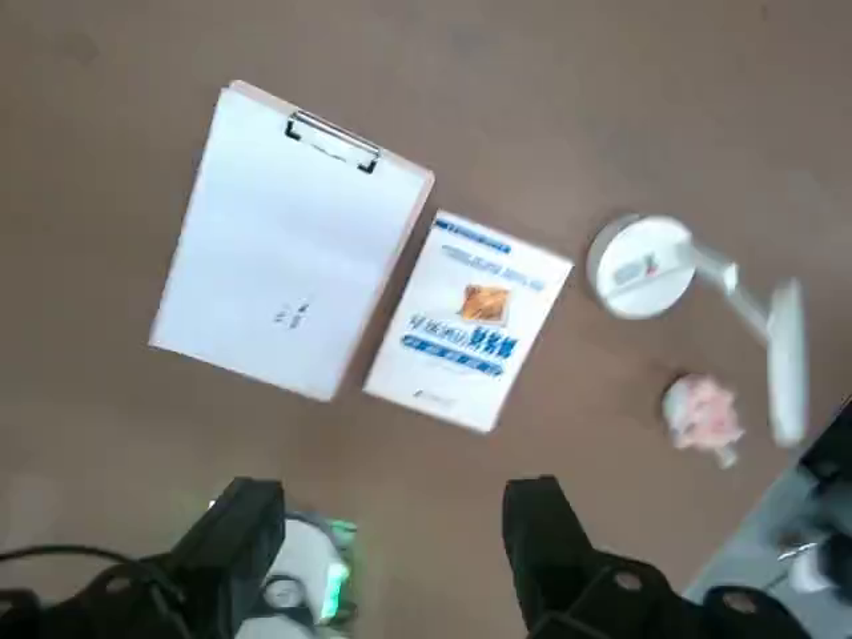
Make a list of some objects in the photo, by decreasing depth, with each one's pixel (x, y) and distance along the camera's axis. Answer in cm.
white blue book: [477, 298]; 60.4 cm
white desk lamp: [639, 266]; 58.9 cm
clipboard with white paper: [296, 226]; 55.8 cm

